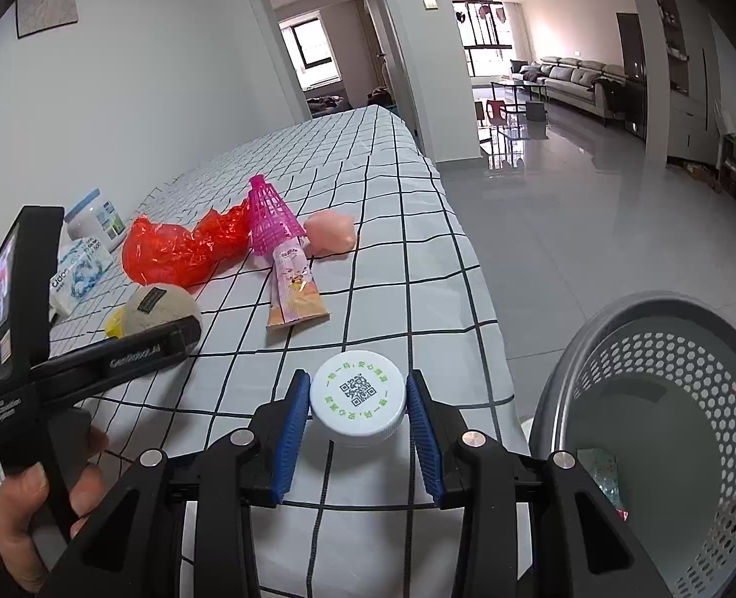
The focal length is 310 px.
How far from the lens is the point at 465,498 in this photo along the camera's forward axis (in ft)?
0.20

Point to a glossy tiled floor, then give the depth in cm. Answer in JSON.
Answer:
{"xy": [579, 208], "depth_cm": 145.7}

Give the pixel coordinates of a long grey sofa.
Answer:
[572, 76]

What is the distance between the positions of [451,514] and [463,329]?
0.321 feet

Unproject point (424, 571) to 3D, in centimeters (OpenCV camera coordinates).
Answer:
(2.3, 10.4, 8.2)

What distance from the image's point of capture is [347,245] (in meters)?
0.24

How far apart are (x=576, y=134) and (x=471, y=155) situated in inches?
67.26

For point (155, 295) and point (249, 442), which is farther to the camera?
point (155, 295)

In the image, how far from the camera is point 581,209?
4.743 feet

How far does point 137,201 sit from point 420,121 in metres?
1.84

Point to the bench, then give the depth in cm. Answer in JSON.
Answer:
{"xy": [395, 179], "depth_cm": 33.3}

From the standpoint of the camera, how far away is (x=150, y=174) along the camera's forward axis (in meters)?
0.86

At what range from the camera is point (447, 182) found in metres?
1.95

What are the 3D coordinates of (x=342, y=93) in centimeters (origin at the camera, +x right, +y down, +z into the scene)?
(-42.8, -378.6, 472.9)

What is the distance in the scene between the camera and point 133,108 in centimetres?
71.3

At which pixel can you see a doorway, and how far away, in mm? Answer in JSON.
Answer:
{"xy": [313, 49], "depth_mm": 4352}

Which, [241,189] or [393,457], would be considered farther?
[241,189]

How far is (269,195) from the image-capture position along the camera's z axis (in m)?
0.24

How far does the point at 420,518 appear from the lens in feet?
0.33

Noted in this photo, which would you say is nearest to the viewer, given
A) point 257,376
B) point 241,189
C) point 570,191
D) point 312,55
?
point 257,376

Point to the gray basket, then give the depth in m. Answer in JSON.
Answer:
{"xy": [600, 348], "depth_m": 0.176}

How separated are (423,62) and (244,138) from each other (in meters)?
1.27
